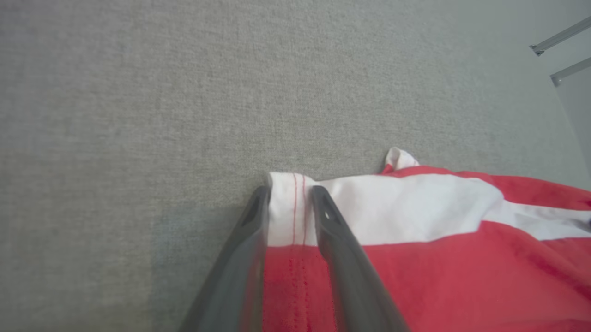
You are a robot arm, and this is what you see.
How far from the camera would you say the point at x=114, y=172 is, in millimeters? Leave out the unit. 86
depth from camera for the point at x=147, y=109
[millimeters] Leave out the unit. 96
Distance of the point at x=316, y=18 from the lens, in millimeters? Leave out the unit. 151
